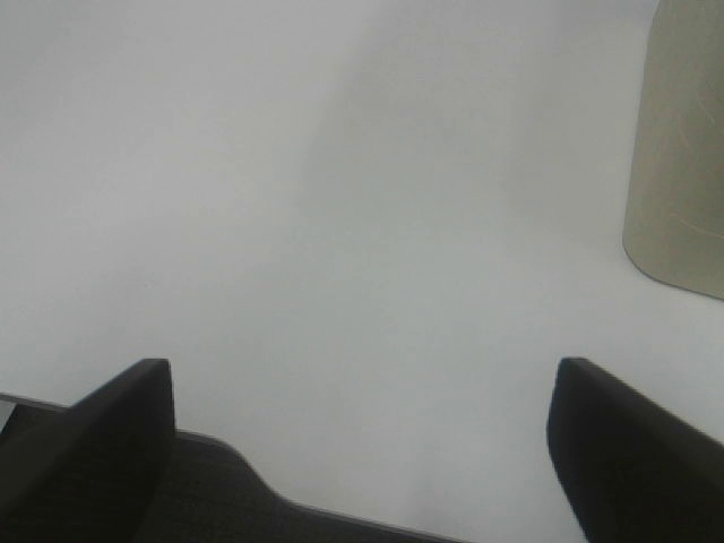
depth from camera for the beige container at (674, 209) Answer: 13.7 inches
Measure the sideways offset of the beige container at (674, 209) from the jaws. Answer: right by 7.7 inches
